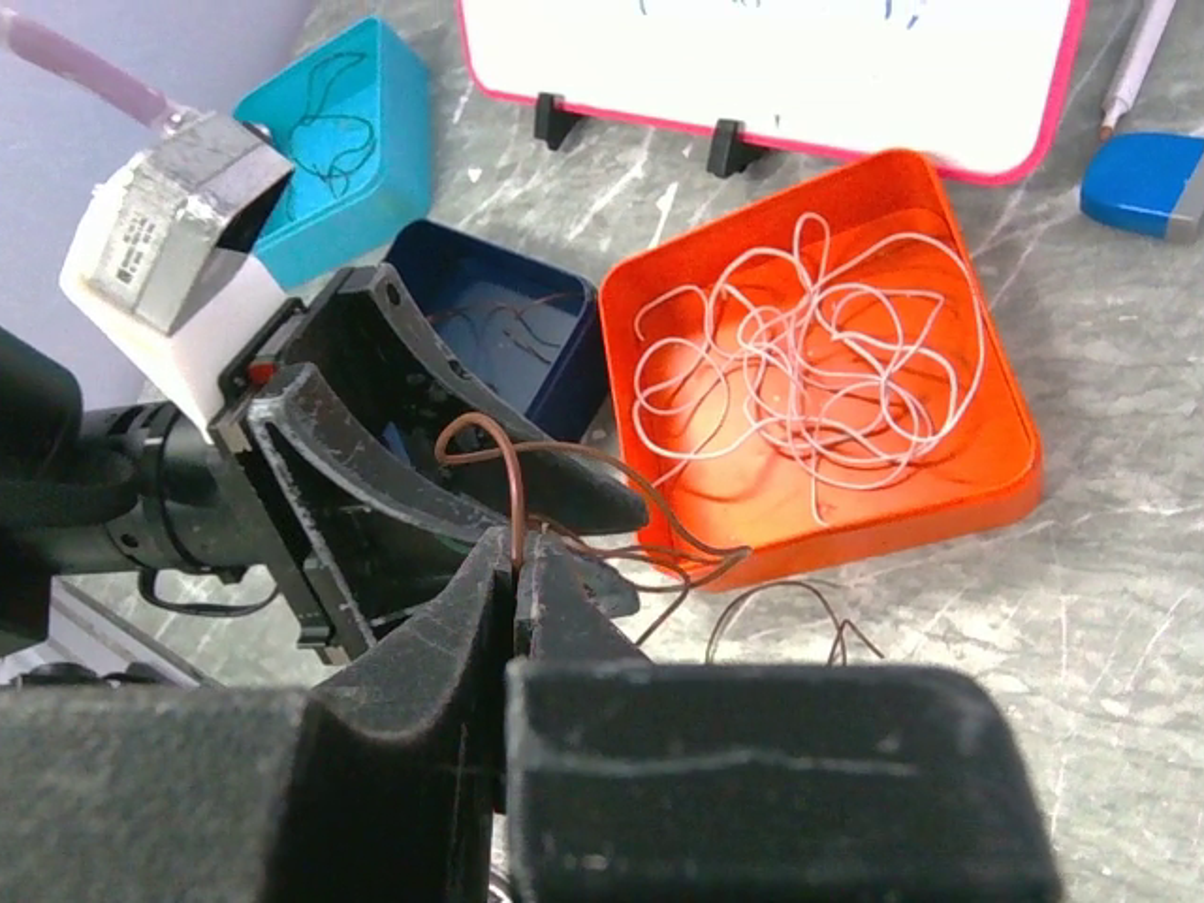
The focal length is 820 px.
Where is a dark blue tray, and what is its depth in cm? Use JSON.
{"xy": [512, 311], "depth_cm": 57.2}
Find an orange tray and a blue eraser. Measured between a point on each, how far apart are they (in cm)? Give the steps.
Orange tray: pixel (717, 488), depth ≈ 45.3 cm
Blue eraser: pixel (1156, 170), depth ≈ 37.1 cm
Offset in the image plane ≈ 23.9 cm
Depth offset = 45.3 - 37.1 = 8.2 cm
Distance = sqrt(offset in the image plane^2 + depth offset^2) = sqrt(23.9^2 + 8.2^2) = 25.3 cm
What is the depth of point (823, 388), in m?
0.435
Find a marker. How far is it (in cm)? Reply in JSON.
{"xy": [1133, 83], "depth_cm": 40.1}
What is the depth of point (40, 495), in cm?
22.6
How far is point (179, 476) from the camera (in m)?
0.242
